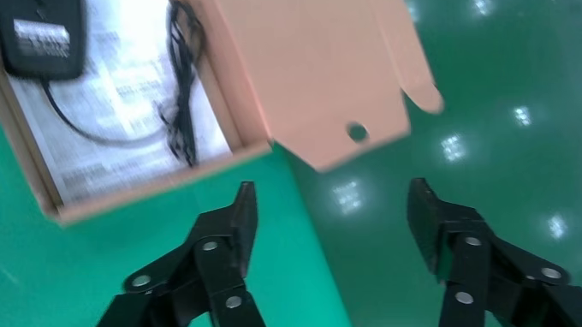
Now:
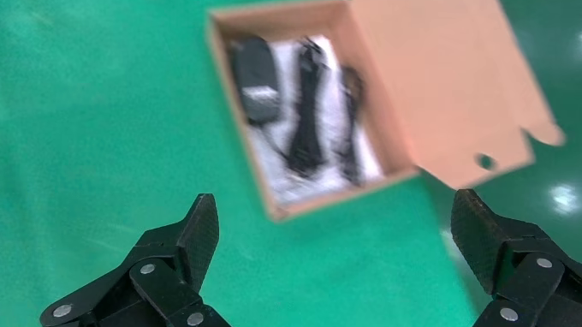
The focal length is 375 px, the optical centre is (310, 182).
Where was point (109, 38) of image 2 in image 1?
out of view
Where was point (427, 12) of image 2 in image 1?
out of view
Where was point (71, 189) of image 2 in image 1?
out of view
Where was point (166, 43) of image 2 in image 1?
out of view
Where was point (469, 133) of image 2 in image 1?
[338, 97]
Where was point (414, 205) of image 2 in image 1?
[275, 187]
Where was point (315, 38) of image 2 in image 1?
out of view
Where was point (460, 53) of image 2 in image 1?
out of view
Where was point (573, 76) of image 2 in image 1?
[458, 35]
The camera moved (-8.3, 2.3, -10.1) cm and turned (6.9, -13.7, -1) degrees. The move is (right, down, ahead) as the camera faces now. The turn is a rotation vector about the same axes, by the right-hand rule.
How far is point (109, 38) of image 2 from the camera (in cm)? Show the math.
Match in image 1: out of view, so can't triangulate
Estimated depth: about 42.7 cm
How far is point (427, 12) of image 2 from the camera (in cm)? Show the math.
Match in image 1: out of view, so can't triangulate
Estimated depth: about 50.0 cm
